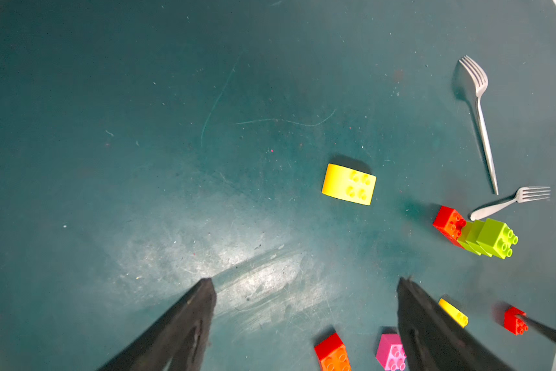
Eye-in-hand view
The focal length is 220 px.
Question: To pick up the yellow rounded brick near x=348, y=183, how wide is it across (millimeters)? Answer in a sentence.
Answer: A grasp on the yellow rounded brick near x=348, y=183 requires a jaw opening of about 32 millimeters.

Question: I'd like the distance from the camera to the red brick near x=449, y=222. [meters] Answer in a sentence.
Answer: The distance from the camera to the red brick near x=449, y=222 is 0.304 meters.

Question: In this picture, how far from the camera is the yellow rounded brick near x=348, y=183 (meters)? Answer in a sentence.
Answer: The yellow rounded brick near x=348, y=183 has a depth from the camera of 0.233 meters.

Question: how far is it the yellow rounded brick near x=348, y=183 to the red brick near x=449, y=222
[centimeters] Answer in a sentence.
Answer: From the yellow rounded brick near x=348, y=183 to the red brick near x=449, y=222 it is 17.8 centimeters.

